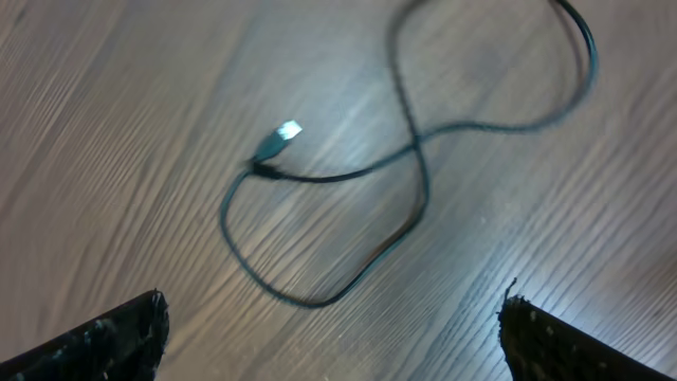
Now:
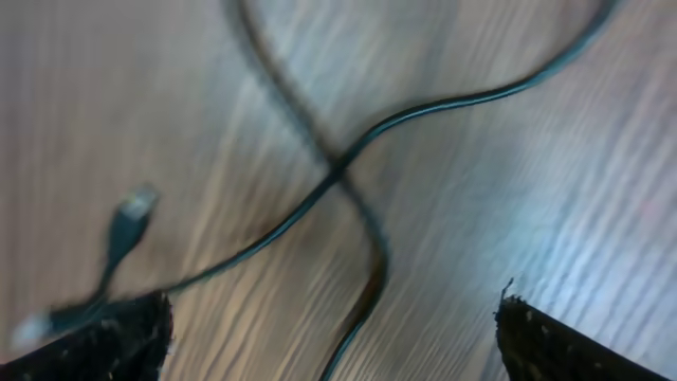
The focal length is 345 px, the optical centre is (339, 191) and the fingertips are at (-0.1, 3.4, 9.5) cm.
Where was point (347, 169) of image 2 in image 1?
[420, 144]
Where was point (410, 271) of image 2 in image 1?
[436, 219]
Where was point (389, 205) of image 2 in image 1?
[437, 174]
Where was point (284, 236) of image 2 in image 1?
[368, 175]
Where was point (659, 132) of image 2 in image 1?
[594, 177]
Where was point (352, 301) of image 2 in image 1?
[393, 230]
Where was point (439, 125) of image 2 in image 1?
[477, 138]
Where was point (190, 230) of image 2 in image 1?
[313, 155]
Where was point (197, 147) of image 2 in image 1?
[336, 109]
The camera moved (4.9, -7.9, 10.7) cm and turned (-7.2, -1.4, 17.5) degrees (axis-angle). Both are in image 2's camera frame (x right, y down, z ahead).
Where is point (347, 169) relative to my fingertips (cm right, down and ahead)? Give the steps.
Match in image 1: (420, 144)
Lens distortion: small
With the camera's turn undone = (420, 144) rotated by (7.2, 1.4, -17.5) degrees = (406, 75)
Shift in y = 75 − 169 = -94 px
Pixels from centre = 75 − 191 = -116 px
Depth = (focal length × move down − pixels from centre × move ahead) ÷ shift = (345 × (-7.9) − (-116) × 10.7) ÷ (-94) = (-2725.5 − (-1241.2)) ÷ (-94) = -1484.3 ÷ (-94) = 15.8 cm
Right of the camera = (x − centre x) × depth ÷ focal length = (347 − 339) × 15.8 ÷ 345 = 0.4 cm
Down from the camera = (y − centre y) × depth ÷ focal length = (169 − 191) × 15.8 ÷ 345 = -1.0 cm
From the fingertips = (right, down, depth) − fingertips = (0.4, -1.0, 15.8) − (-0.1, 3.4, 9.5) = (0.5, -4.4, 6.3) cm
Between the fingers? no
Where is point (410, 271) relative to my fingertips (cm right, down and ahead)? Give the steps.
Match in image 1: (436, 219)
Lens distortion: small
With the camera's turn undone = (436, 219) rotated by (7.2, 1.4, -17.5) degrees = (443, 144)
Shift in y = 144 − 271 = -127 px
Pixels from centre = 144 − 191 = -47 px
Depth = (focal length × move down − pixels from centre × move ahead) ÷ shift = (345 × (-7.9) − (-47) × 10.7) ÷ (-127) = (-2725.5 − (-502.9)) ÷ (-127) = -2222.6 ÷ (-127) = 17.5 cm
Right of the camera = (x − centre x) × depth ÷ focal length = (410 − 339) × 17.5 ÷ 345 = 3.6 cm
Down from the camera = (y − centre y) × depth ÷ focal length = (271 − 191) × 17.5 ÷ 345 = 4.1 cm
From the fingertips = (right, down, depth) − fingertips = (3.6, 4.1, 17.5) − (-0.1, 3.4, 9.5) = (3.7, 0.7, 8.0) cm
Between the fingers? no
